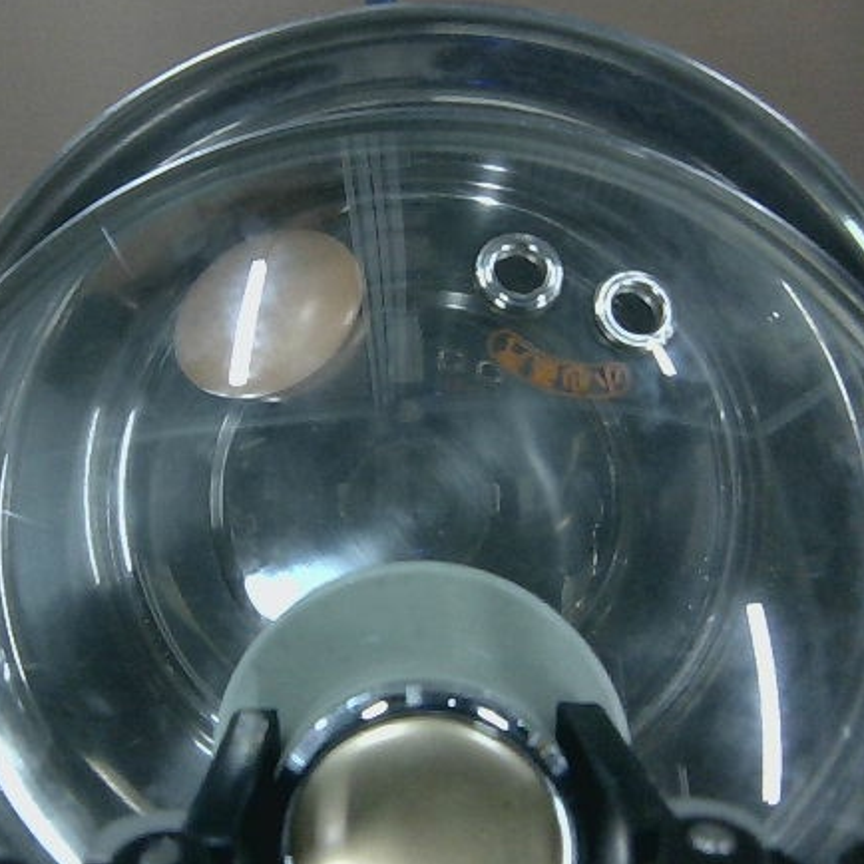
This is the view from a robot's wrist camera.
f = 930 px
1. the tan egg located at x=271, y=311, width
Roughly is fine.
6 centimeters
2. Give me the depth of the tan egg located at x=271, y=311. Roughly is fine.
25 centimeters
